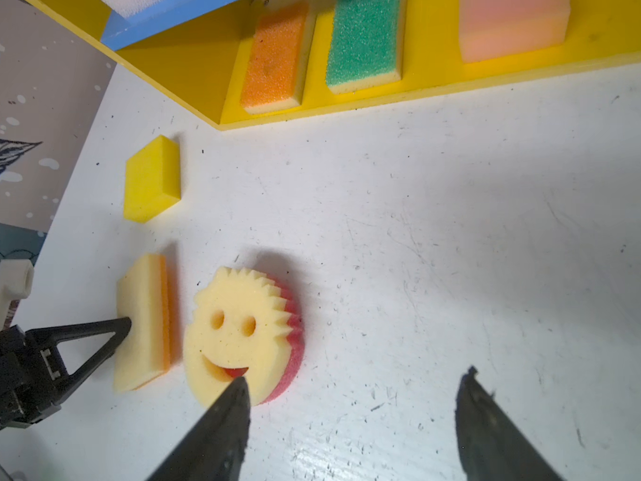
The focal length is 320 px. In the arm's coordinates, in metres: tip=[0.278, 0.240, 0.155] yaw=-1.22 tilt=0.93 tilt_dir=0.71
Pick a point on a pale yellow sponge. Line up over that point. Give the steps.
Pale yellow sponge: at (152, 168)
Where the gripper would land: (439, 365)
Error right in the picture ≈ -0.327 m
Error up in the picture ≈ 0.206 m
Picture right, in the arm's axes = (cos(yaw), sin(yaw)) = (cos(-1.22), sin(-1.22)) = (0.344, -0.939)
Picture up, in the arm's axes = (-sin(yaw), cos(yaw)) = (0.939, 0.344)
Move = error right × picture right + error up × picture up = -0.327 × (0.344, -0.939) + 0.206 × (0.939, 0.344) = (0.081, 0.378) m
Target = tip + move = (0.278, 0.240) + (0.081, 0.378) = (0.359, 0.618) m
Distance to move = √(0.081² + 0.378²) = 0.387 m
Lined up to begin with (within 0.02 m)? 0.387 ≥ 0.02, so no
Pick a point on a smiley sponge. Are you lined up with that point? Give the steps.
Smiley sponge: at (243, 335)
Where the gripper would land: (439, 365)
Error right in the picture ≈ -0.144 m
Error up in the picture ≈ 0.020 m
Picture right, in the arm's axes = (cos(yaw), sin(yaw)) = (cos(-1.22), sin(-1.22)) = (0.344, -0.939)
Picture up, in the arm's axes = (-sin(yaw), cos(yaw)) = (0.939, 0.344)
Move = error right × picture right + error up × picture up = -0.144 × (0.344, -0.939) + 0.020 × (0.939, 0.344) = (-0.031, 0.142) m
Target = tip + move = (0.278, 0.240) + (-0.031, 0.142) = (0.247, 0.382) m
Distance to move = √((-0.031)² + 0.142²) = 0.145 m
Lined up (within 0.02 m)? 0.145 ≥ 0.02, so no
